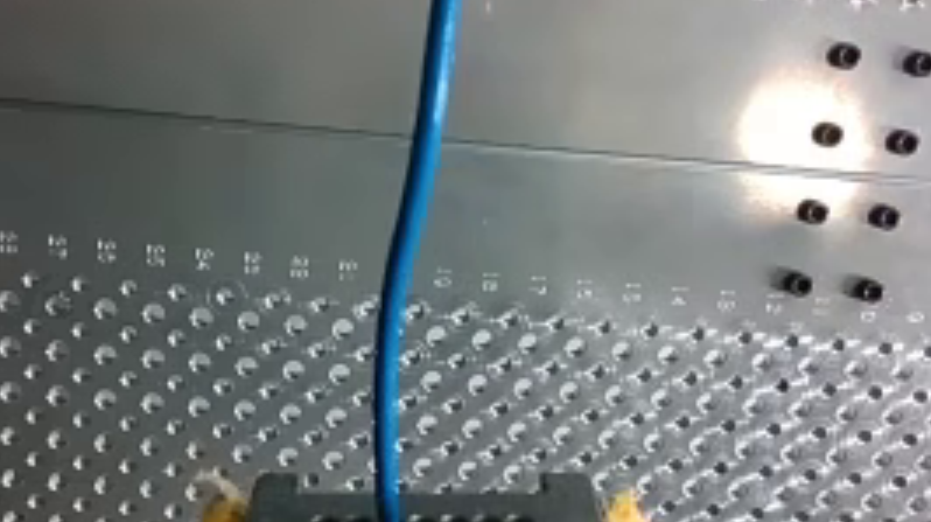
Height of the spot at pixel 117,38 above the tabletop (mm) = 0
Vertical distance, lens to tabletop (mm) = 433
